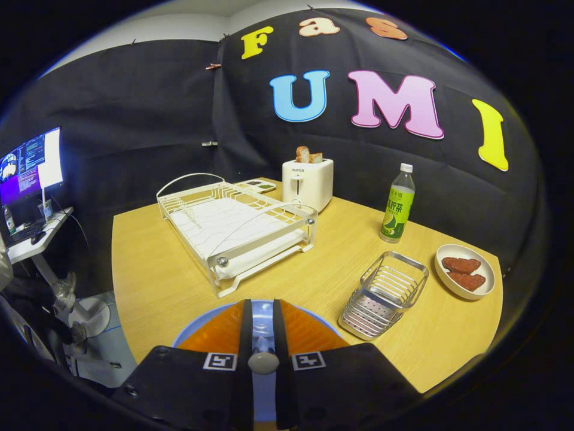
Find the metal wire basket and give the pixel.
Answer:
(385, 293)

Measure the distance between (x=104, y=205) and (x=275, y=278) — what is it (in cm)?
100.3

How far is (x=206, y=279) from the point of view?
31.2cm

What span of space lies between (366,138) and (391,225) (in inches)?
16.01

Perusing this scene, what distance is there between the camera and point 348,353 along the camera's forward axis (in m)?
0.062

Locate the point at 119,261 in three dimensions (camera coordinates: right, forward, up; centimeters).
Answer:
(-38.7, 32.1, -12.2)

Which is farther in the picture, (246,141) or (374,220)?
(246,141)

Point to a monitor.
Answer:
(30, 164)

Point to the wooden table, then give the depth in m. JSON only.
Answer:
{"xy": [158, 269], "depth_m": 0.321}

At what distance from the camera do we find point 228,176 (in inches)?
44.03

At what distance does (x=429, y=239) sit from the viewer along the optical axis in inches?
16.73

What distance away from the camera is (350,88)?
56.2 cm

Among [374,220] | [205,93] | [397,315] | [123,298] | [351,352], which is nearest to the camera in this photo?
[351,352]

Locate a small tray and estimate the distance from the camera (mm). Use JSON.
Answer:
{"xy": [259, 185], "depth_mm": 803}

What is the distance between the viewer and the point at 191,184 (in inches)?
41.00

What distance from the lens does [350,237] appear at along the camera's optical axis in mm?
455

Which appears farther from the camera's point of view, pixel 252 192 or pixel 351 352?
pixel 252 192

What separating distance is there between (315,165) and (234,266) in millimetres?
360

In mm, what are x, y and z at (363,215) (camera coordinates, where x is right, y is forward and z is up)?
(236, 573, 1)

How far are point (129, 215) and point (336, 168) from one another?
0.827m

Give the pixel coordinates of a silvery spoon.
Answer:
[263,335]

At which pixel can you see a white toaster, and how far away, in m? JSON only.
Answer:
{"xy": [307, 182], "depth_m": 0.507}

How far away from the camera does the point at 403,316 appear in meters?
0.217
